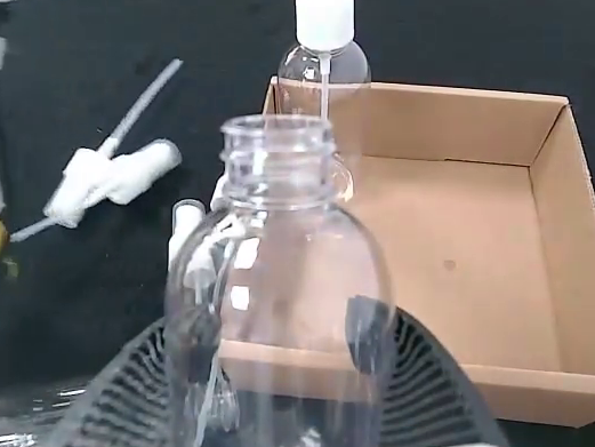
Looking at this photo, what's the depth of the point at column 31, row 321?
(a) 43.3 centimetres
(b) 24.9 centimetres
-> (b) 24.9 centimetres
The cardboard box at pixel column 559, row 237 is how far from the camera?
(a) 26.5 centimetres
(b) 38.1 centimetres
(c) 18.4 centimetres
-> (a) 26.5 centimetres
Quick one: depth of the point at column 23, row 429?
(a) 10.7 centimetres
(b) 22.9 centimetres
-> (b) 22.9 centimetres
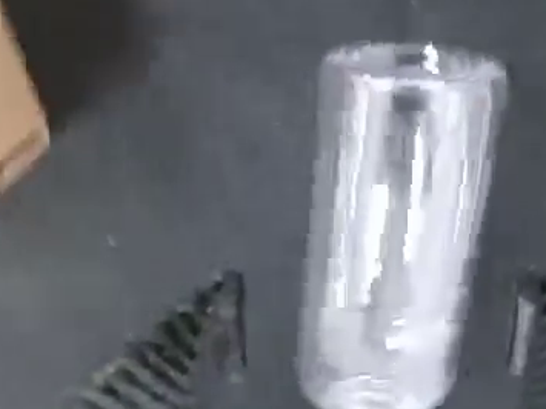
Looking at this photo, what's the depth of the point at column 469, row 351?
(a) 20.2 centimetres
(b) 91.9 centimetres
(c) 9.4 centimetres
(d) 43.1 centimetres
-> (a) 20.2 centimetres
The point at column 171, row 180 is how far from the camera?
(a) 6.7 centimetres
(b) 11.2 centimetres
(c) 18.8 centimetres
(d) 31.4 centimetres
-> (c) 18.8 centimetres
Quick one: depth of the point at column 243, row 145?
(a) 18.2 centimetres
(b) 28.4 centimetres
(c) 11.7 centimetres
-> (a) 18.2 centimetres
